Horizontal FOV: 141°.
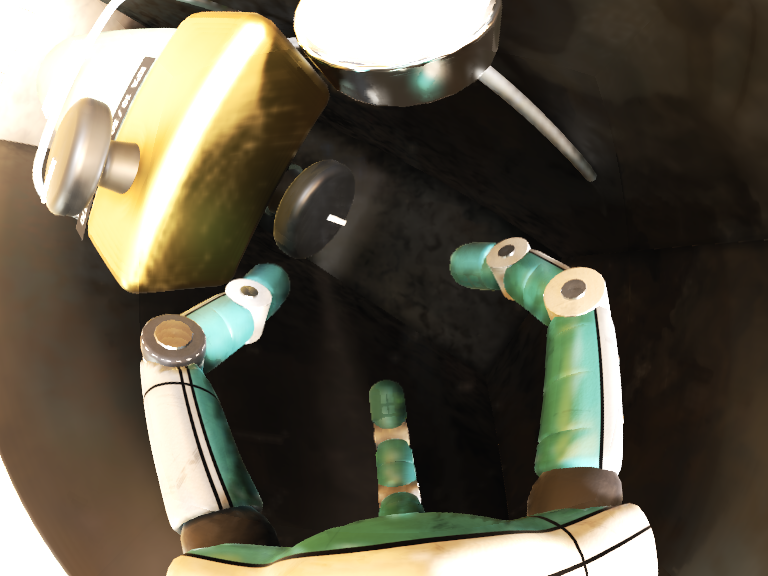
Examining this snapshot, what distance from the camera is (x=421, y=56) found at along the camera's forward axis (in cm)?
5.4

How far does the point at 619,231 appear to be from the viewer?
0.785 feet

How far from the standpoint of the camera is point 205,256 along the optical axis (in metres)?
0.10

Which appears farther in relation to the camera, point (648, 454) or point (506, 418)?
point (506, 418)

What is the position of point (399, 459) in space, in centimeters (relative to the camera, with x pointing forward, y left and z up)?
(12.7, -0.7, -7.8)

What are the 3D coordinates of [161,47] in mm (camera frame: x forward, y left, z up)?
(108, 128, 138)

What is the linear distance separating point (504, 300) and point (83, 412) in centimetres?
57.2

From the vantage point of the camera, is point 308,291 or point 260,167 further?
point 308,291

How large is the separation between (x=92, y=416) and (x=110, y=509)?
0.163ft

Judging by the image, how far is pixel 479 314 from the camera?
0.55 metres

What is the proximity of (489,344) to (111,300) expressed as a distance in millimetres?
553

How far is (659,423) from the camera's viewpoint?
0.12 metres

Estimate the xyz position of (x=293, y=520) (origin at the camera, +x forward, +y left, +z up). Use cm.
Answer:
(12.0, 4.5, -11.5)

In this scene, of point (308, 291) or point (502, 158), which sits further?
point (308, 291)

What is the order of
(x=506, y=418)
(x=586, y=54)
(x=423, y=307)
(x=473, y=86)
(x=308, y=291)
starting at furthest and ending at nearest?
(x=423, y=307), (x=308, y=291), (x=506, y=418), (x=473, y=86), (x=586, y=54)

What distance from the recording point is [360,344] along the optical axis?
37.7 cm

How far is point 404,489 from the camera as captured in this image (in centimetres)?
11.6

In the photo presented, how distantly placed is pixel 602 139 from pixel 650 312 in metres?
0.14

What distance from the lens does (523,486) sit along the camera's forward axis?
20.8cm

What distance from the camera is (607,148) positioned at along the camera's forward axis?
148mm

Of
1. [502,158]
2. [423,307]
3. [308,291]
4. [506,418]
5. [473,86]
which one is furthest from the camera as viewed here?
[423,307]

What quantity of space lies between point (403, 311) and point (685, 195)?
0.49 m

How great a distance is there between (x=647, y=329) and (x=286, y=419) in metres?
0.27
